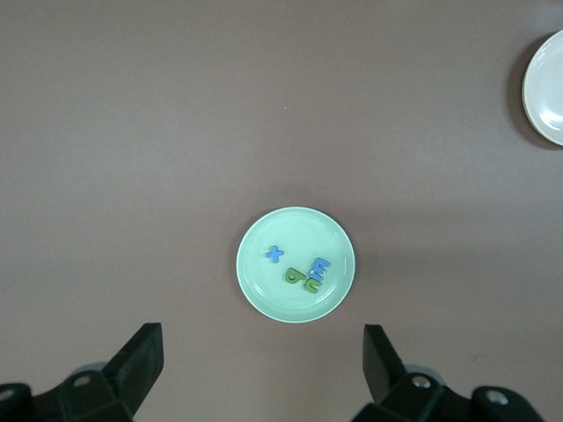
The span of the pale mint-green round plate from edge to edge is 20 centimetres.
